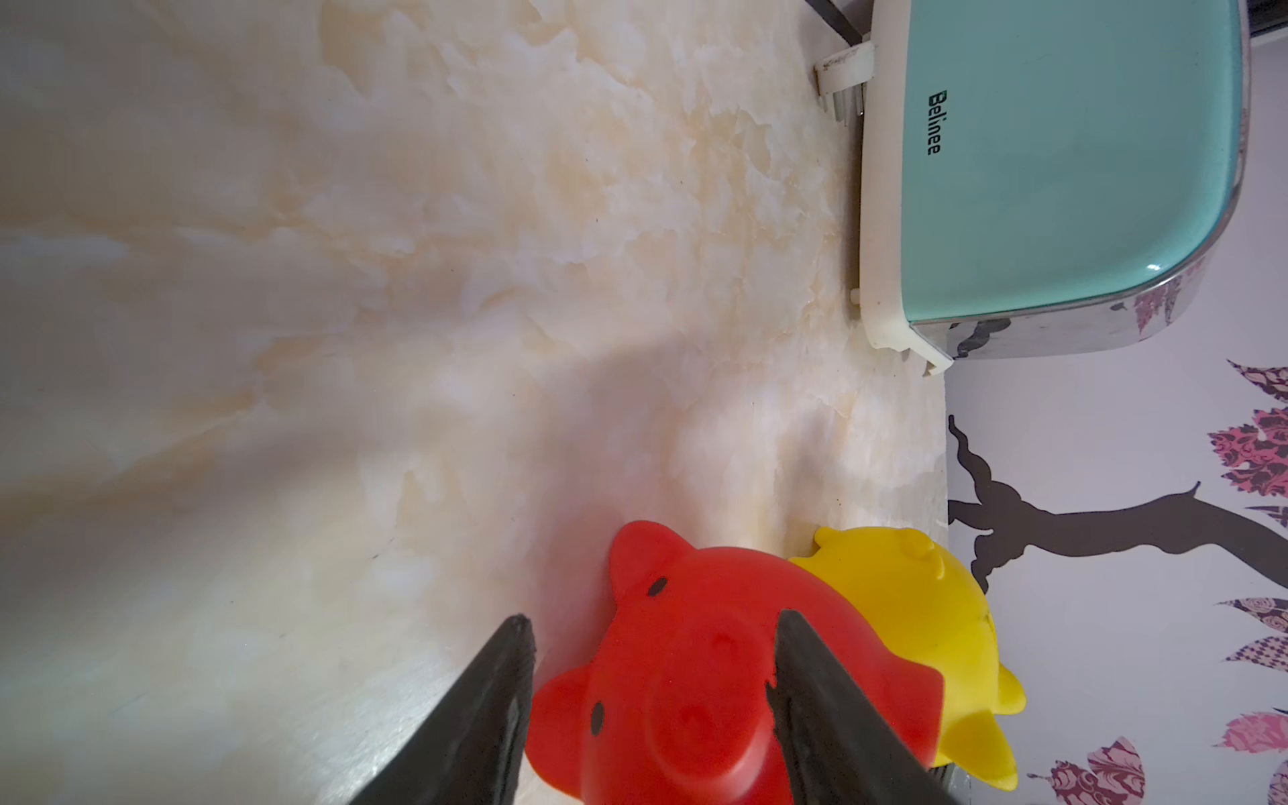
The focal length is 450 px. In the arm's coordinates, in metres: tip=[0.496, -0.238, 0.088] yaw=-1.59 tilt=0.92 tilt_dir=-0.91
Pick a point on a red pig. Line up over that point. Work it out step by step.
Red pig: at (655, 722)
Going straight down, the gripper lands at: (493, 563)
Error right in the picture ≈ 0.013 m
Error up in the picture ≈ -0.027 m
Picture right, in the arm's axes = (cos(yaw), sin(yaw)) = (cos(-1.59), sin(-1.59)) = (-0.019, -1.000)
Picture up, in the arm's axes = (-sin(yaw), cos(yaw)) = (1.000, -0.019)
Move = error right × picture right + error up × picture up = 0.013 × (-0.019, -1.000) + (-0.027) × (1.000, -0.019) = (-0.027, -0.012) m
Target = tip + move = (0.496, -0.238) + (-0.027, -0.012) = (0.469, -0.250) m
Distance to move = √((-0.027)² + (-0.012)²) = 0.030 m
Lined up before the move (within 0.02 m)? 0.030 ≥ 0.02, so no
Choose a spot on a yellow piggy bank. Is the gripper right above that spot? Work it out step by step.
Yellow piggy bank: at (914, 591)
Going straight down, the gripper lands at: (493, 563)
Error right in the picture ≈ 0.198 m
Error up in the picture ≈ -0.044 m
Picture right, in the arm's axes = (cos(yaw), sin(yaw)) = (cos(-1.59), sin(-1.59)) = (-0.019, -1.000)
Picture up, in the arm's axes = (-sin(yaw), cos(yaw)) = (1.000, -0.019)
Move = error right × picture right + error up × picture up = 0.198 × (-0.019, -1.000) + (-0.044) × (1.000, -0.019) = (-0.048, -0.197) m
Target = tip + move = (0.496, -0.238) + (-0.048, -0.197) = (0.448, -0.435) m
Distance to move = √((-0.048)² + (-0.197)²) = 0.203 m
Lined up (within 0.02 m)? 0.203 ≥ 0.02, so no
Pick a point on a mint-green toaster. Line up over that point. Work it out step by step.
Mint-green toaster: at (1057, 119)
Going straight down, the gripper lands at: (493, 563)
Error right in the picture ≈ 0.301 m
Error up in the picture ≈ 0.213 m
Picture right, in the arm's axes = (cos(yaw), sin(yaw)) = (cos(-1.59), sin(-1.59)) = (-0.019, -1.000)
Picture up, in the arm's axes = (-sin(yaw), cos(yaw)) = (1.000, -0.019)
Move = error right × picture right + error up × picture up = 0.301 × (-0.019, -1.000) + 0.213 × (1.000, -0.019) = (0.207, -0.305) m
Target = tip + move = (0.496, -0.238) + (0.207, -0.305) = (0.703, -0.543) m
Distance to move = √(0.207² + (-0.305)²) = 0.369 m
Lined up before the move (within 0.02 m)? 0.369 ≥ 0.02, so no
